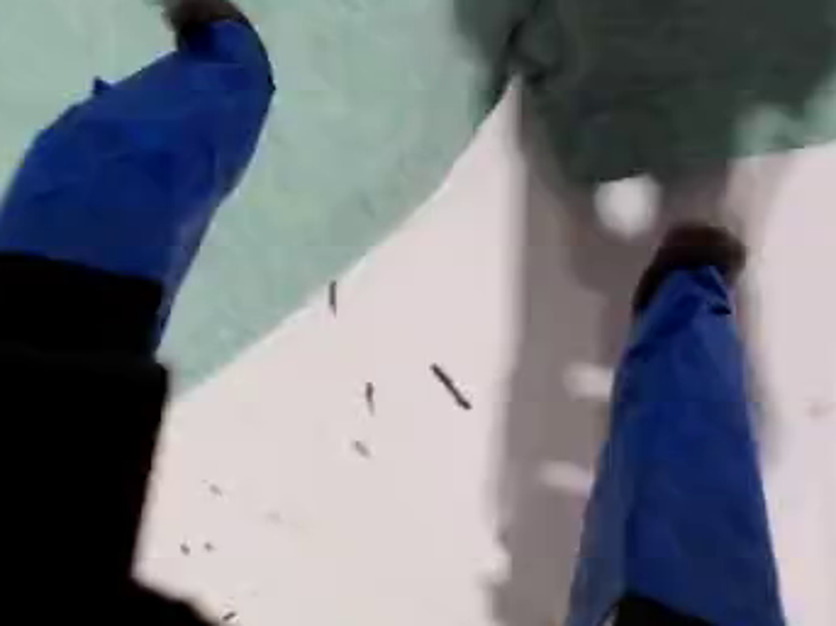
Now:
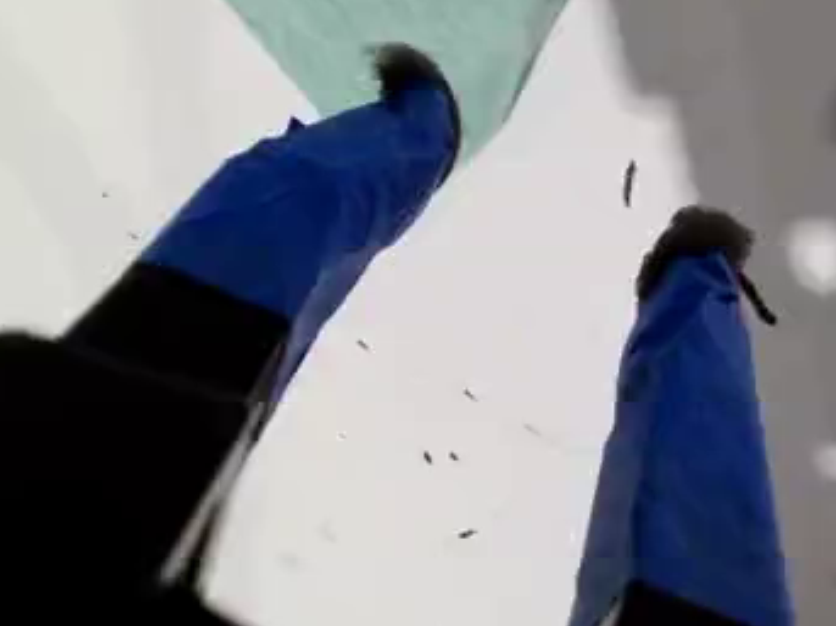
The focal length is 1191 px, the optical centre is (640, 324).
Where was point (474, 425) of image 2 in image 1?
[184, 469]
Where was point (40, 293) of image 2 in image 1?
out of view
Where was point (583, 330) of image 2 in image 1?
[259, 375]
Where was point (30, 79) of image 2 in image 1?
out of view
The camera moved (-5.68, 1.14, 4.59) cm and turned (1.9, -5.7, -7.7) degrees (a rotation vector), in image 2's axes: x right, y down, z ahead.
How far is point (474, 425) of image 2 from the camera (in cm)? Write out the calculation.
Same point in image 1: (184, 469)
Lens distortion: small
Corrected for the turn = (184, 469) rotated by (-1.9, 5.7, 7.7) degrees = (296, 451)
Shift in x = 296 - 474 = -178 px
Pixels from centre = 296 - 640 = -344 px
Depth = (focal length * move right - pixels from centre * move ahead) / shift = (1191 * (-5.68) - (-344) * 4.59) / (-178) = (-6764.88 - (-1578.96)) / (-178) = -5185.92 / (-178) = 29.1 cm
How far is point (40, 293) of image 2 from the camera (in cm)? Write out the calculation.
Same point in image 1: out of view, so can't triangulate
Estimated depth ≈ 36.3 cm
